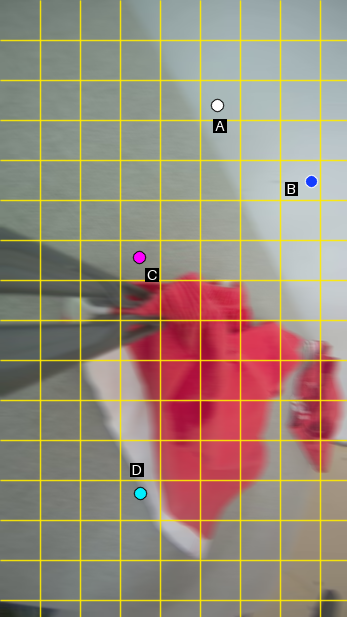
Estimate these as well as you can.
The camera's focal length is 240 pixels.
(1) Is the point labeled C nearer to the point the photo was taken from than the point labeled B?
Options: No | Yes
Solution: Yes
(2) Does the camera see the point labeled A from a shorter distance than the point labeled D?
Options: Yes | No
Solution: No
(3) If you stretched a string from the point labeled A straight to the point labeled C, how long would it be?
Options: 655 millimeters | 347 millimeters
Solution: 347 millimeters
